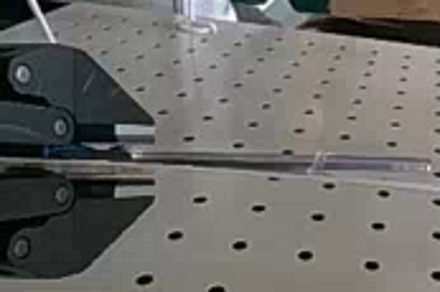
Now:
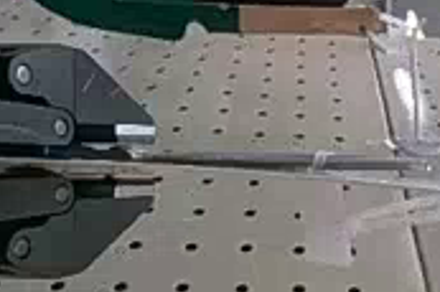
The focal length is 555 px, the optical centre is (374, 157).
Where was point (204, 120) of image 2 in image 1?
[286, 119]
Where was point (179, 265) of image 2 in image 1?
[220, 264]
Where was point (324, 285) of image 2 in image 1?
out of view
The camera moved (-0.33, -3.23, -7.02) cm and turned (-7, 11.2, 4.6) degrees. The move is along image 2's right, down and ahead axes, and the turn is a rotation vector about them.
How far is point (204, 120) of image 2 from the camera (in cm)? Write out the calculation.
Same point in image 1: (286, 119)
Lens distortion: small
Corrected for the turn = (286, 119) rotated by (7, -11.2, -4.6) degrees = (161, 58)
Parallax in y = 58 - 120 = -62 px
Pixels from centre = 58 - 157 = -99 px
Depth = (focal length * move down - pixels from centre * move ahead) / parallax = (555 * (-3.23) - (-99) * (-7.02)) / (-62) = (-1792.65 - 694.98) / (-62) = -2487.63 / (-62) = 40.1 cm
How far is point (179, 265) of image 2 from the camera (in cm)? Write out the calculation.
Same point in image 1: (220, 264)
Lens distortion: small
Corrected for the turn = (220, 264) rotated by (7, -11.2, -4.6) degrees = (106, 217)
Parallax in x = 106 - 179 = -73 px
Pixels from centre = 106 - 374 = -268 px
Depth = (focal length * move right - pixels from centre * move ahead) / parallax = (555 * (-0.33) - (-268) * (-7.02)) / (-73) = (-183.15 - 1881.36) / (-73) = -2064.51 / (-73) = 28.3 cm
